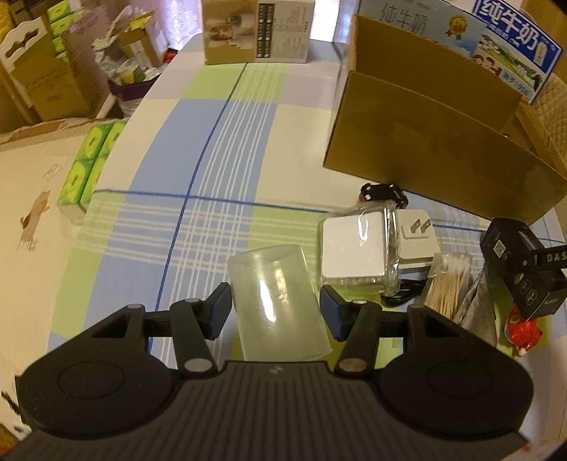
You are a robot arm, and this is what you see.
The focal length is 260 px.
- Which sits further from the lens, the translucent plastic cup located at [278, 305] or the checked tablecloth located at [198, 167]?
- The checked tablecloth.
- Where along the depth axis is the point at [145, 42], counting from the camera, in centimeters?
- 64.8 centimeters.
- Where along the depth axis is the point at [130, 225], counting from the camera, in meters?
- 0.241 meters.
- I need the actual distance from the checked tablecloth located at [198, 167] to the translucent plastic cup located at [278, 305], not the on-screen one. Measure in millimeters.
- 199 millimeters.
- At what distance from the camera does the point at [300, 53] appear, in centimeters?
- 38.8 centimeters.
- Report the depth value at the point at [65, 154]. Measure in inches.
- 24.7 inches.
